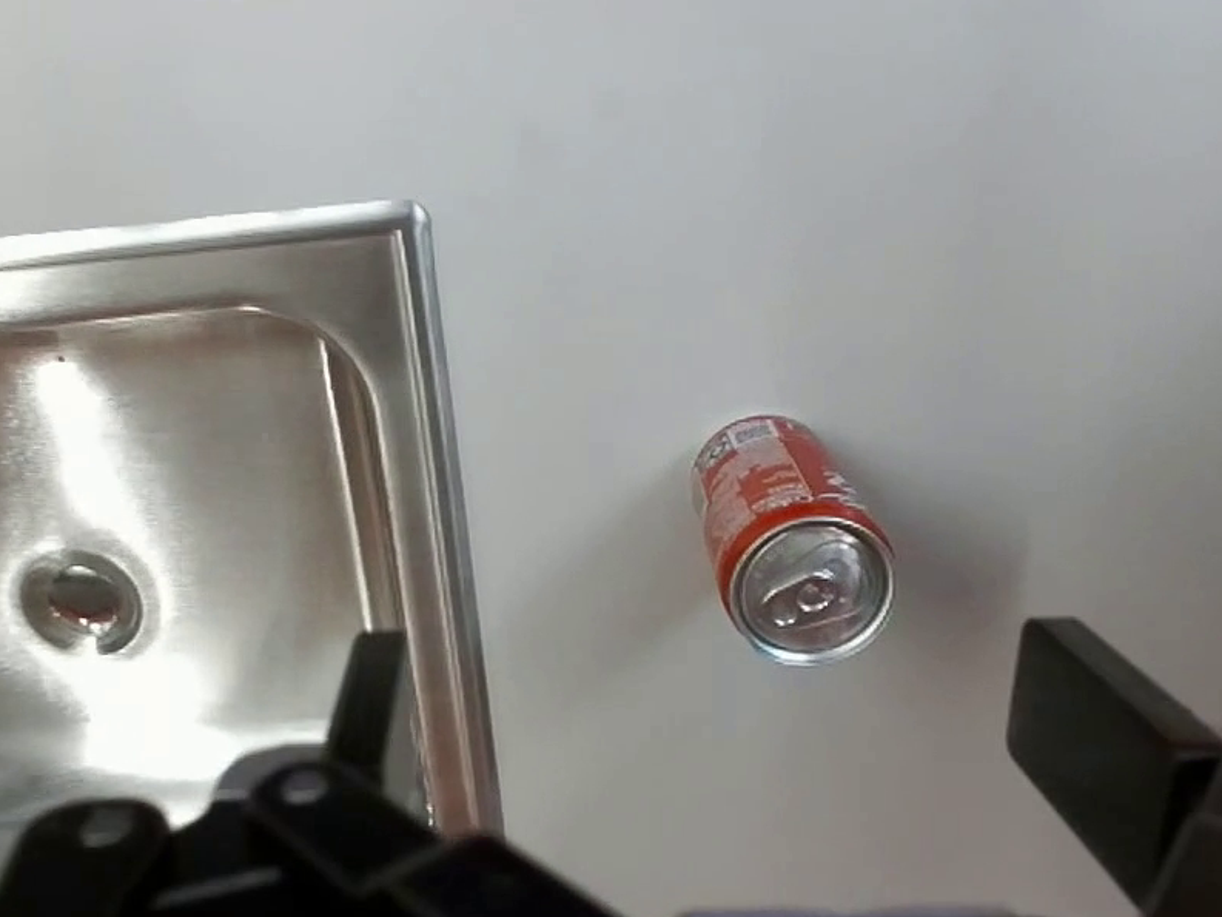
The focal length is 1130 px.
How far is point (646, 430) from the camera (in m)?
0.456
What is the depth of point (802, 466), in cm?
39.9
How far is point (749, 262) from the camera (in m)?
0.425
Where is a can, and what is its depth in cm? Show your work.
Location: (802, 555)
Endpoints: (711, 561), (871, 516)
Size in pixels = √((871 − 711)² + (561 − 516)²) = 166 px
True size ≈ 5.3 cm
Depth = focal length × true size / size in pixels = 1130 × 5.3 / 166 = 36.1 cm
